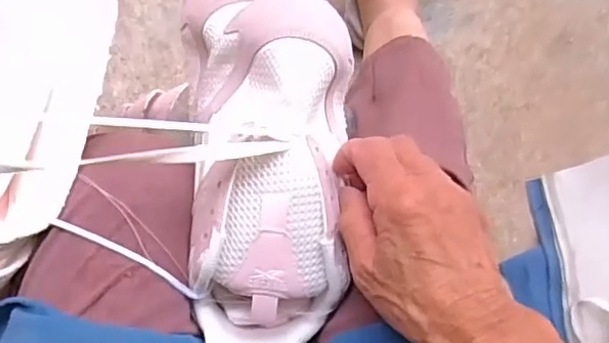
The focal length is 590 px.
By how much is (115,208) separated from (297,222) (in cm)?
10.9

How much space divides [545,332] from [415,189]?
0.090 metres

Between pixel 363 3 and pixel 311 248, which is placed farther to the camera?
pixel 363 3

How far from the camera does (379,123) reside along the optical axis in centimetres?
46.0

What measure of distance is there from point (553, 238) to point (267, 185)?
0.521 metres

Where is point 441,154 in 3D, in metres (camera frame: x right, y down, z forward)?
(0.104, -0.013, 0.460)

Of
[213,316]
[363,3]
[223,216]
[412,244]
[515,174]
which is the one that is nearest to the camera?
[412,244]

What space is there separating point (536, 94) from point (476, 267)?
1.860 feet

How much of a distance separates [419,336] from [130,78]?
1.884 ft

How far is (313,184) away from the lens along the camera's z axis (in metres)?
0.345

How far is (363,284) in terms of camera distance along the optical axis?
32.0cm

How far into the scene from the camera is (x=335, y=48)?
1.148ft

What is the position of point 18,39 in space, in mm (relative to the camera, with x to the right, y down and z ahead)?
(-206, -95, 414)

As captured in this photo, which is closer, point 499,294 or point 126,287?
point 499,294

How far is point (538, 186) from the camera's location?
77.4 centimetres

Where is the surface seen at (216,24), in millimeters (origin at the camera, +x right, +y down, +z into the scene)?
(-55, -92, 367)

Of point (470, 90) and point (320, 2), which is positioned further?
point (470, 90)

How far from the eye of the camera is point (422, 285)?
0.972 ft

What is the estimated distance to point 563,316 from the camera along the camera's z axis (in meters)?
0.732

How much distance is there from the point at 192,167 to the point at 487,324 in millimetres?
195

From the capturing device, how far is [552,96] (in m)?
0.808

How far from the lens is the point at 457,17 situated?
32.66 inches

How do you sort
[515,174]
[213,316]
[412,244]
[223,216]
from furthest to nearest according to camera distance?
[515,174]
[213,316]
[223,216]
[412,244]
